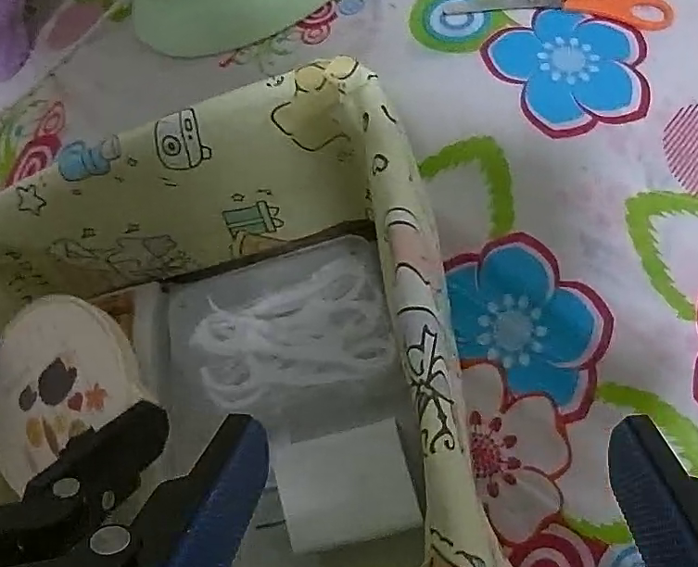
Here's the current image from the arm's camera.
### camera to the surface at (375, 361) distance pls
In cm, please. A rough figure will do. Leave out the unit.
20

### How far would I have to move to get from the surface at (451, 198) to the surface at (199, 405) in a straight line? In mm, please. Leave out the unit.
136

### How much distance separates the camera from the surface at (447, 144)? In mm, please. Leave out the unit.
255

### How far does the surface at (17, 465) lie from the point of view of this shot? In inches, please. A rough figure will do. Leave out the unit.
7

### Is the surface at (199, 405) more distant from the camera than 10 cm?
Yes.

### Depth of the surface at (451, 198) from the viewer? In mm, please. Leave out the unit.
245

